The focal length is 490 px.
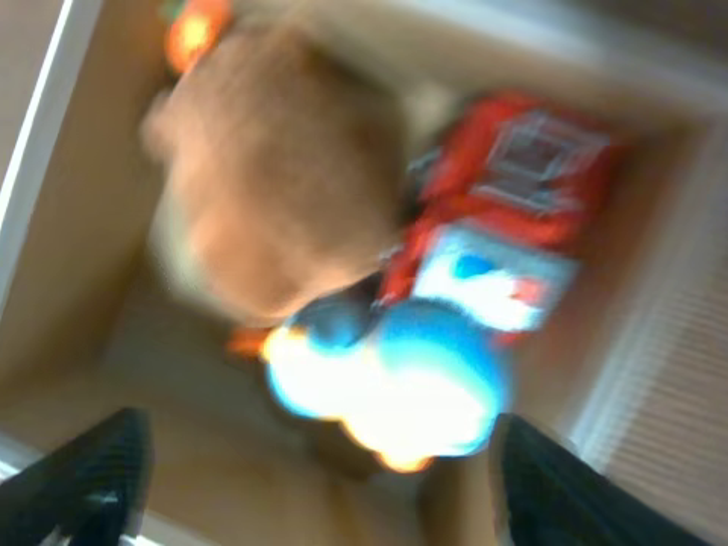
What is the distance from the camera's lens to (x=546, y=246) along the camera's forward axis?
17.3 centimetres

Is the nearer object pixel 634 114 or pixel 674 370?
pixel 634 114

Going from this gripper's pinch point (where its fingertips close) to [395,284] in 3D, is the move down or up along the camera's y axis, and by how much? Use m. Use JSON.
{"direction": "up", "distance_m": 0.030}

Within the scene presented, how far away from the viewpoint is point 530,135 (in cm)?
17.7

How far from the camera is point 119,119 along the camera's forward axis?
176 mm

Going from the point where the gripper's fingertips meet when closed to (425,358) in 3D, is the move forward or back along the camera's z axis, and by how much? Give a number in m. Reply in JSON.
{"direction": "forward", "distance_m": 0.071}

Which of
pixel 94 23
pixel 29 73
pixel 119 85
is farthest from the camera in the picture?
pixel 29 73

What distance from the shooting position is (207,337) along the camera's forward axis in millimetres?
246

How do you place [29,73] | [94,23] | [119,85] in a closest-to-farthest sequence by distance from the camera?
[94,23] < [119,85] < [29,73]

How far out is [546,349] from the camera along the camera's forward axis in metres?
0.180

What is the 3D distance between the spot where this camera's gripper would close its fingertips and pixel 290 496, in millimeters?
139

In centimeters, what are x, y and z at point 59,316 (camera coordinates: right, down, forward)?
(-12.3, 1.8, 18.6)

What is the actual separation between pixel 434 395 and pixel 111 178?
14.8cm

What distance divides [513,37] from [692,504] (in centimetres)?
23.6

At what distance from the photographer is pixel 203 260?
165 mm

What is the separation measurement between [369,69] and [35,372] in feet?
0.595

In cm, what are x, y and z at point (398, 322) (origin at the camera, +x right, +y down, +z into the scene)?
(1.1, 1.7, 17.3)

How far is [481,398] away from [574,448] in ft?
0.098

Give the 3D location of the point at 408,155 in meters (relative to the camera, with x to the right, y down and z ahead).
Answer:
(0.019, -0.052, 0.223)

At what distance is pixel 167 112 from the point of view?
0.573 ft

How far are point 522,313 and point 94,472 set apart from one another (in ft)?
0.448

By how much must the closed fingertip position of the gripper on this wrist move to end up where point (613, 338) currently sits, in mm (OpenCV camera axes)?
(80, -16, 52)

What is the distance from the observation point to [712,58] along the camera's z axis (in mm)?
231

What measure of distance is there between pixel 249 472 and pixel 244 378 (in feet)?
0.155

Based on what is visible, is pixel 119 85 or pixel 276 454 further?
pixel 276 454

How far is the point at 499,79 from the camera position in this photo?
172mm

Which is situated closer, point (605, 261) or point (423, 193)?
point (605, 261)
